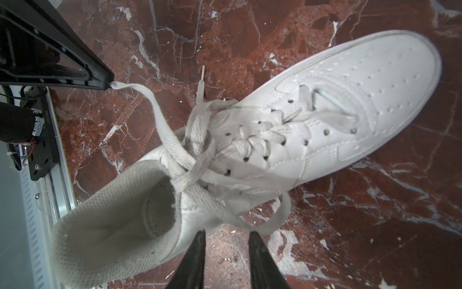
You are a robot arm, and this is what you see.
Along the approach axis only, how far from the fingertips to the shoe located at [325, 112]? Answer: 3.4 cm
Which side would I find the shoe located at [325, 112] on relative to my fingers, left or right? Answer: Right
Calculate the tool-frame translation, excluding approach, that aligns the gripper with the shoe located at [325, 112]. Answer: Right: 6.2 cm, up: 6.0 cm
